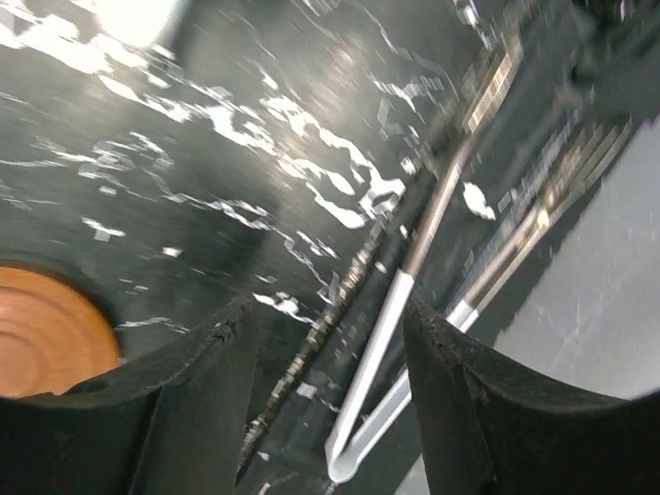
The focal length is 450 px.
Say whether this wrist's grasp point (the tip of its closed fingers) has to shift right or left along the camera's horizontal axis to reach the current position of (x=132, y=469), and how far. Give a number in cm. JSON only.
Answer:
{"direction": "left", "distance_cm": 2.7}

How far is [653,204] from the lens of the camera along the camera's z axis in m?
0.332

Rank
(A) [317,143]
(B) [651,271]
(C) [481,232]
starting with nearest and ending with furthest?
1. (A) [317,143]
2. (C) [481,232]
3. (B) [651,271]

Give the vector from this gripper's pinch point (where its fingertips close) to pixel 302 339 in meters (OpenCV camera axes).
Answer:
(-0.017, 0.038, 0.127)

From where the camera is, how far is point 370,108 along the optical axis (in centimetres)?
24.8

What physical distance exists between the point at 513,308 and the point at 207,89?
248 millimetres

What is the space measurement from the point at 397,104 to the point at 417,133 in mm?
21

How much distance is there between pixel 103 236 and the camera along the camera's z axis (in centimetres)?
22.5

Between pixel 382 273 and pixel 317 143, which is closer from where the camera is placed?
pixel 317 143

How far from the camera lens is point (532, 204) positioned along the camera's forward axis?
29.9 centimetres

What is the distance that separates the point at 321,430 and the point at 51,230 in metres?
0.204

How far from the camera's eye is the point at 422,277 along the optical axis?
0.955 feet

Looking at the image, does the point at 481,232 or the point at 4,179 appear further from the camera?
the point at 481,232

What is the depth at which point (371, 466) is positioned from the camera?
1.057 ft

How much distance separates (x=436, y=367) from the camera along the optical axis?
0.097m

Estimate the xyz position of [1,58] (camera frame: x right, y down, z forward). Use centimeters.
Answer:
(-14.2, -8.2, 19.3)

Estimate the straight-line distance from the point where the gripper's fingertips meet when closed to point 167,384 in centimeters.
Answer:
7.9

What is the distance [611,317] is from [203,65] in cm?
35.1

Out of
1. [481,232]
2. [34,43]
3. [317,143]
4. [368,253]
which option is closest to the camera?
[34,43]

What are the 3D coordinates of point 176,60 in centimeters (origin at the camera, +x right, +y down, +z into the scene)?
(-7.3, -8.9, 21.3)

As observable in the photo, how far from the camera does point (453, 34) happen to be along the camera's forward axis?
0.250 meters

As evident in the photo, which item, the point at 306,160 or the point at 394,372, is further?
the point at 394,372

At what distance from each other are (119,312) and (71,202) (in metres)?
0.062

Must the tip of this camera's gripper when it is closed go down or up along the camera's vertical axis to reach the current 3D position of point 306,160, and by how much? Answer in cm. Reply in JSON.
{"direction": "up", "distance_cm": 6.7}

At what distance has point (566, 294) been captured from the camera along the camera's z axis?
0.331 meters

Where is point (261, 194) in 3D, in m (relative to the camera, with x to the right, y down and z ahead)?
(-0.037, -0.029, 0.243)

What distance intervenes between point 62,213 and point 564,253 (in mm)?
317
